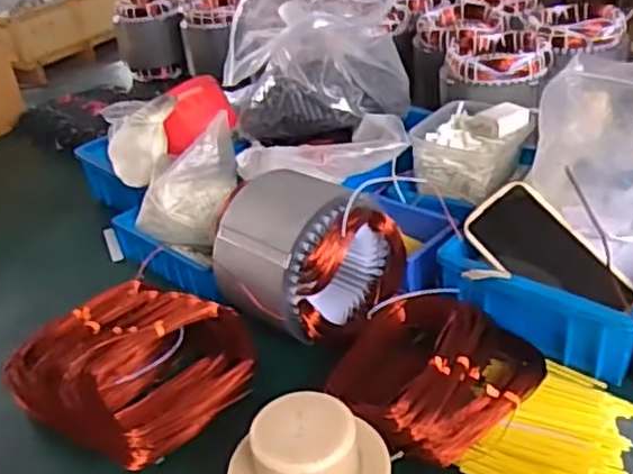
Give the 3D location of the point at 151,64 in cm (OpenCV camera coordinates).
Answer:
(-38.4, -40.0, 162.7)

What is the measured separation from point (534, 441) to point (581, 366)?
112 millimetres

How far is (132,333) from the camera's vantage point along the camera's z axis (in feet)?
2.26

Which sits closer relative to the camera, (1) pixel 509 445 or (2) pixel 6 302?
(1) pixel 509 445

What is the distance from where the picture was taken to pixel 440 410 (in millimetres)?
605

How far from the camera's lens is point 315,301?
0.67 meters

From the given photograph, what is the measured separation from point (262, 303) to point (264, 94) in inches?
14.63

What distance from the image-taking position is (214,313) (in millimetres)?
701

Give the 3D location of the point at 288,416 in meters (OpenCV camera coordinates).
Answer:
(-0.020, 0.124, 0.487)

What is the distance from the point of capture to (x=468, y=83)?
98.0 cm

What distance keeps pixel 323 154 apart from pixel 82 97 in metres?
0.84

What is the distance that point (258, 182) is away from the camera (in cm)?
71.6

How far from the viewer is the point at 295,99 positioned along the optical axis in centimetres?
92.7

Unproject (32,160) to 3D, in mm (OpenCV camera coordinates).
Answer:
(-573, -155, 1408)

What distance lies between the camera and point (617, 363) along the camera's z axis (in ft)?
2.08

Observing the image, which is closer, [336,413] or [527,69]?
[336,413]

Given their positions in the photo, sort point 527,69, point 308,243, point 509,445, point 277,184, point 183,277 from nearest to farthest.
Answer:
point 509,445, point 308,243, point 277,184, point 183,277, point 527,69

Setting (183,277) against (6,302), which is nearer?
(183,277)

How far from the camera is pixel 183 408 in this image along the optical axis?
66.4cm

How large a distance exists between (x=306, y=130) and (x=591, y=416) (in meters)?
0.51

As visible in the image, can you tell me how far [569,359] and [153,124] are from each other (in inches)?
23.53

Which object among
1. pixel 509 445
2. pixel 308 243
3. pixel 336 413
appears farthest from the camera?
pixel 308 243

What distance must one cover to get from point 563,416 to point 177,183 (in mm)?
501
